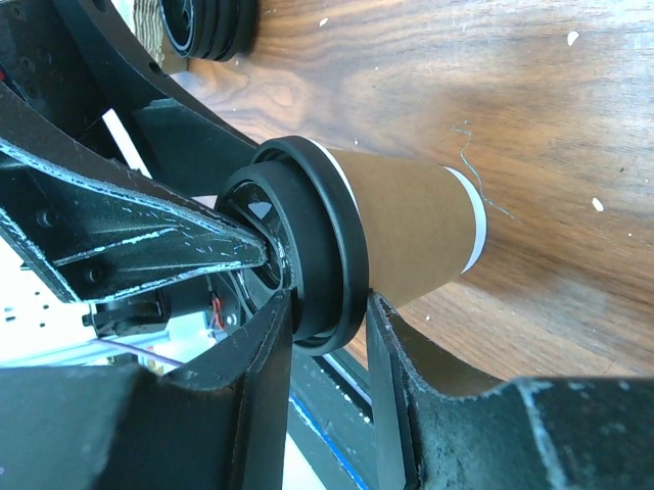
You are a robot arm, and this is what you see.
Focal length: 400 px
Out of pixel (161,142) and pixel (633,127), which is closer in? Pixel (633,127) is closest.
How far is pixel (314,243) from pixel (196,31)? No need to be exact. Estimated: 28 centimetres.
How far does the camera sit from pixel (143,406)? No need to be exact. I'd say 3 centimetres.
For pixel (626,98) and pixel (196,31), which is farther from the camera? Pixel (196,31) is the farther one.
Could you check if pixel (314,243) is closer to the camera than 30 centimetres? yep
how far apart pixel (150,125) and pixel (626,98)
No need to be exact. approx 19 centimetres
How far from the camera would you say pixel (150,125) is? No need to be exact. 19 centimetres or so.
